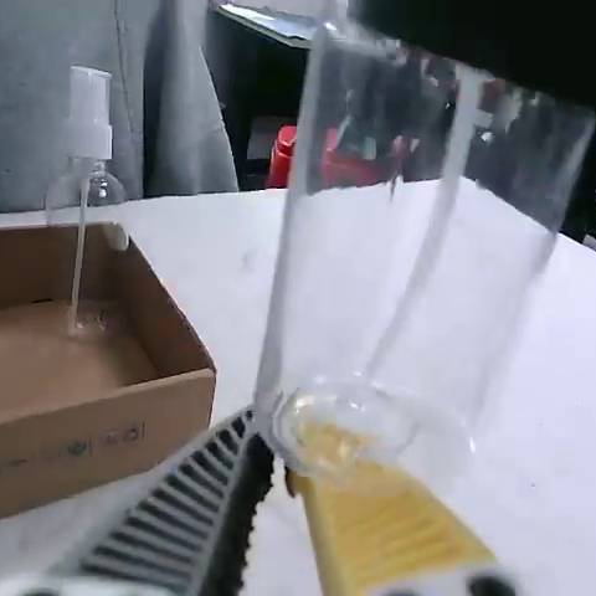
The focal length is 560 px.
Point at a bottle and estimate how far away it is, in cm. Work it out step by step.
Position in the image: (86, 195)
Edge pixels: (45, 203), (124, 201)
Size in pixels = √((124 - 45)² + (203 - 201)²) = 79 px
Real size ≈ 4.1 cm
Distance from the camera = focal length × real size / size in pixels = 560 × 4.1 / 79 = 29.1 cm
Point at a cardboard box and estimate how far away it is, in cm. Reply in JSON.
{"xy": [39, 416], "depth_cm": 22.1}
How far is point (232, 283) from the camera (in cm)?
42.4
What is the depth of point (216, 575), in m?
0.083
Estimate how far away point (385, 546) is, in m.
0.087
